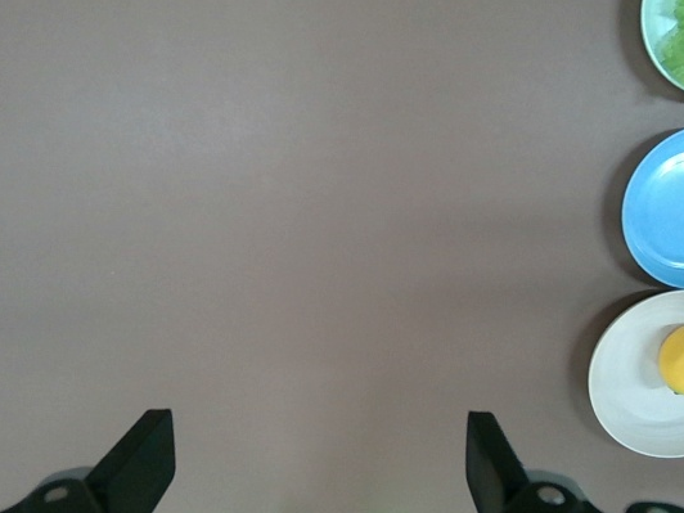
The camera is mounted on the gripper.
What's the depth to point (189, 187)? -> 0.622 m.
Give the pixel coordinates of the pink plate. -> This image doesn't seem to have a pink plate in it.
